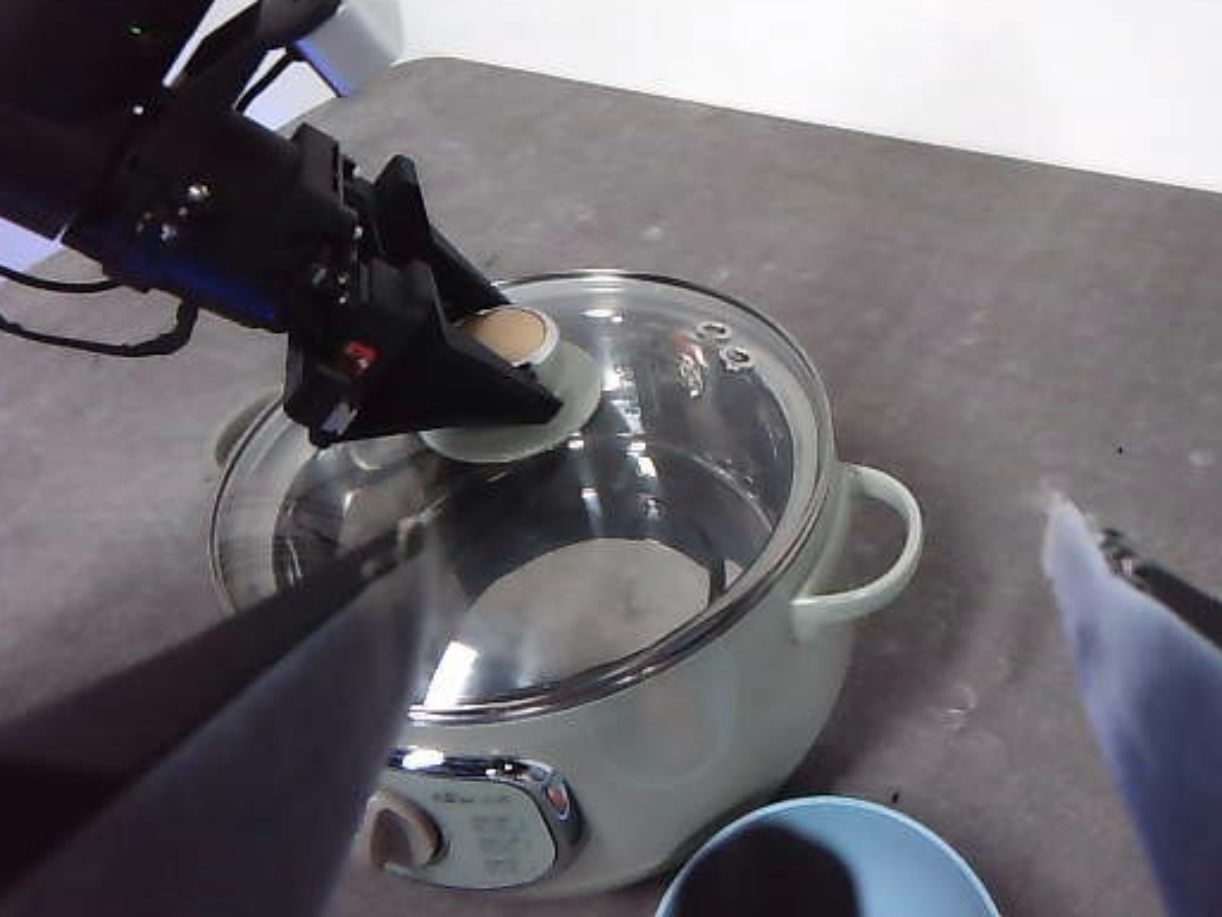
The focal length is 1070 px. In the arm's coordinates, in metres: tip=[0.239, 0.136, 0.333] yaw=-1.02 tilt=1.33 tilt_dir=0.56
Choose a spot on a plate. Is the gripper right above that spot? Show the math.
Plate: pixel (827, 858)
Going straight down, the gripper lands: below the picture
Error right in the picture ≈ 0.019 m
Error up in the picture ≈ 0.117 m
Picture right, in the arm's axes = (cos(yaw), sin(yaw)) = (cos(-1.02), sin(-1.02)) = (0.523, -0.852)
Picture up, in the arm's axes = (-sin(yaw), cos(yaw)) = (0.852, 0.523)
Move = error right · picture right + error up · picture up = 0.019 · (0.523, -0.852) + 0.117 · (0.852, 0.523) = (0.110, 0.045) m
Target = tip + move = (0.239, 0.136) + (0.110, 0.045) = (0.349, 0.181) m
Distance to move = √(0.110² + 0.045²) = 0.119 m
Lined up (within 0.02 m)? 0.119 ≥ 0.02, so no
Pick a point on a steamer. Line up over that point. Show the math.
Steamer: pixel (711, 706)
Going straight down, the gripper lands: below the picture
Error right in the picture ≈ -0.020 m
Error up in the picture ≈ 0.134 m
Picture right, in the arm's axes = (cos(yaw), sin(yaw)) = (cos(-1.02), sin(-1.02)) = (0.523, -0.852)
Picture up, in the arm's axes = (-sin(yaw), cos(yaw)) = (0.852, 0.523)
Move = error right · picture right + error up · picture up = -0.020 · (0.523, -0.852) + 0.134 · (0.852, 0.523) = (0.104, 0.087) m
Target = tip + move = (0.239, 0.136) + (0.104, 0.087) = (0.343, 0.223) m
Distance to move = √(0.104² + 0.087²) = 0.136 m
Lined up before the move (within 0.02 m)? 0.136 ≥ 0.02, so no
